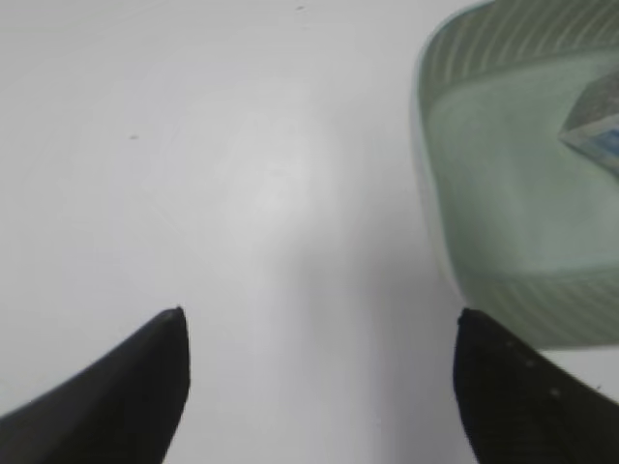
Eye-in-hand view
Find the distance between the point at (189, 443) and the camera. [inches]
12.0 inches
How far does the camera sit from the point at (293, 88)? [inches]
11.1 inches
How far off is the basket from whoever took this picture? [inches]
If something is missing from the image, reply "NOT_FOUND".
11.1 inches
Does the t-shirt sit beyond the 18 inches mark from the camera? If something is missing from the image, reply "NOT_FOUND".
NOT_FOUND
